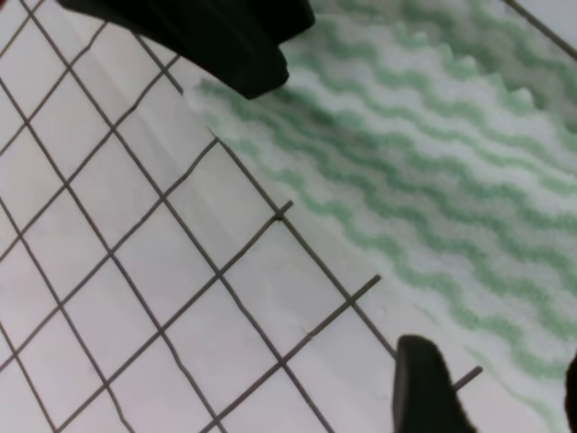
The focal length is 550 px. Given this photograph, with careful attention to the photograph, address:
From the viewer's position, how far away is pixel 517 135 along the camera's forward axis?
0.20 meters

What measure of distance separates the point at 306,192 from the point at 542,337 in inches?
3.90

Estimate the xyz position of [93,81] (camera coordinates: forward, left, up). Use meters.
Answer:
(0.286, 0.096, 0.078)

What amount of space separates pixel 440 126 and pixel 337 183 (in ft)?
0.14

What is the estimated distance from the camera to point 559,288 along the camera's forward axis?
7.25 inches

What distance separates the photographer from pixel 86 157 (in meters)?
0.28

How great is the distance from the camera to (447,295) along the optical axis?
0.647ft

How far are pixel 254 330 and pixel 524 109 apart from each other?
13.8 centimetres

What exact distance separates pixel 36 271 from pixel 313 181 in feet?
0.54

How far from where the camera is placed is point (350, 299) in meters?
0.22

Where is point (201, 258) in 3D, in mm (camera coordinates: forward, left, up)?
(253, 36, -12)

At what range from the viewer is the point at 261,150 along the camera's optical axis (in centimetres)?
22.9

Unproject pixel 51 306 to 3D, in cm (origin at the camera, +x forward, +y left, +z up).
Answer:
(28.6, 11.7, -3.8)

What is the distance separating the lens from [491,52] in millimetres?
205

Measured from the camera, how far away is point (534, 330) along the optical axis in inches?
7.33

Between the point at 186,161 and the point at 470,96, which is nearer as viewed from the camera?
the point at 470,96

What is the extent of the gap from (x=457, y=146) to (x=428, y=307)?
6.0cm

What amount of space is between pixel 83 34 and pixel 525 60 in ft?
0.71

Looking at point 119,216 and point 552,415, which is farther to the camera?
point 119,216

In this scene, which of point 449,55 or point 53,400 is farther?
point 53,400

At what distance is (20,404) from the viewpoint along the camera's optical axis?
28.8 cm
